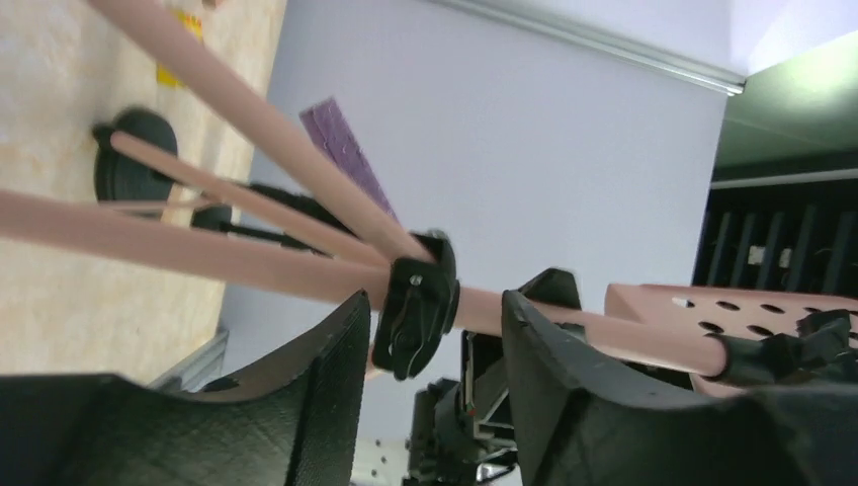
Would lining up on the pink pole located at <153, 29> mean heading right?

nope

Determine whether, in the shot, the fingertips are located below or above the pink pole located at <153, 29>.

In the shot, the fingertips are below the pink pole located at <153, 29>.

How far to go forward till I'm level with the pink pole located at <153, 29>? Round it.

Roughly 0.05m ahead of the tips.

